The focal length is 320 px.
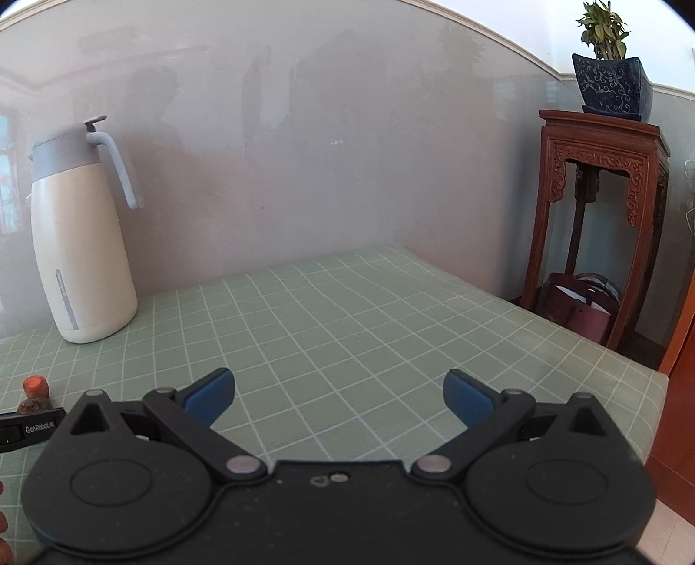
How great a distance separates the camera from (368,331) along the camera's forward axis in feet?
1.087

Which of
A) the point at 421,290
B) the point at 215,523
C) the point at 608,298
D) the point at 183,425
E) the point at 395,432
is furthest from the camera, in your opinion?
the point at 608,298

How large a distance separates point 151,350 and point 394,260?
384mm

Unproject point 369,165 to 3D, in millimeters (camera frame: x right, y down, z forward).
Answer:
(52, -233, 547)

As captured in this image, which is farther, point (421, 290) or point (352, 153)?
point (352, 153)

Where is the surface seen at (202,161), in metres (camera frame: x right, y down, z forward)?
(-0.203, -0.197, 0.414)

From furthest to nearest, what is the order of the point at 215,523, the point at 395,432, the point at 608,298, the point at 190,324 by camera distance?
the point at 608,298
the point at 190,324
the point at 395,432
the point at 215,523

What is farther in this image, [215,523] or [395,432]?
[395,432]

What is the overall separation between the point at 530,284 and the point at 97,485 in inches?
33.94

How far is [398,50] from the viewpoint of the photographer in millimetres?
481

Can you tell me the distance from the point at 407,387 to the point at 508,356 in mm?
109

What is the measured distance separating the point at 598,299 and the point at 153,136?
40.52 inches

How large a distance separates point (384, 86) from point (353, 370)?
505 mm

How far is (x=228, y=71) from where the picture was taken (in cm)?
37.6

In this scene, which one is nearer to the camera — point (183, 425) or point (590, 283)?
point (183, 425)

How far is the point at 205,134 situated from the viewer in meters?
0.402

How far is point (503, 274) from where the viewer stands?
85.9 centimetres

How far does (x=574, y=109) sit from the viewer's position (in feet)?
2.407

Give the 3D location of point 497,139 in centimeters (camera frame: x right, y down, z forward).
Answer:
(39.5, -39.3, 67.6)

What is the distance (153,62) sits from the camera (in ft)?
1.039

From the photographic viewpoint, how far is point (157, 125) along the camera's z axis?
1.185 ft

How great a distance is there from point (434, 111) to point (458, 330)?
1.585 ft

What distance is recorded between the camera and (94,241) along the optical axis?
0.284 meters
